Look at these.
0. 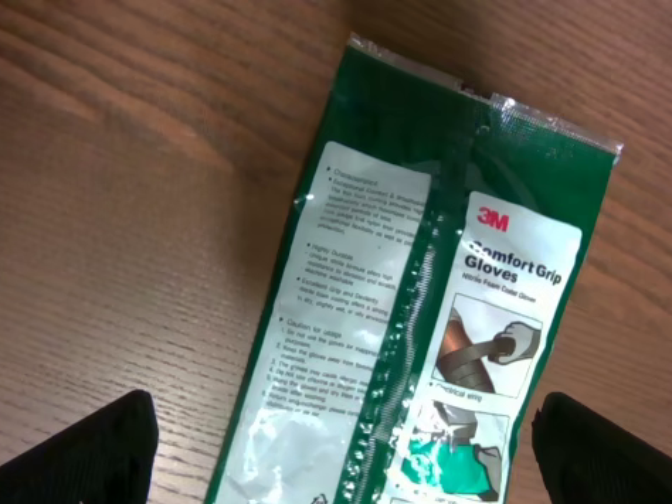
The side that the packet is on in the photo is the right.
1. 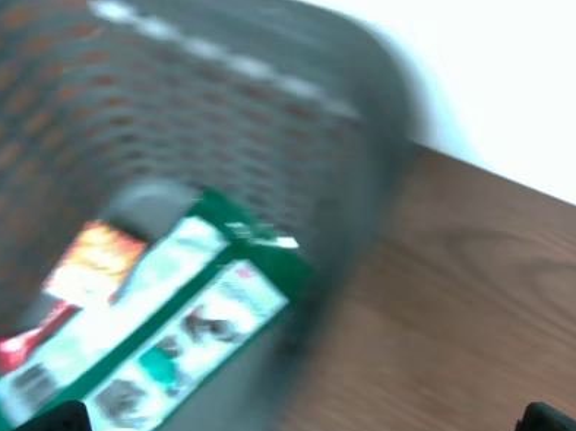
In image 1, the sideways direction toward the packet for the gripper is left.
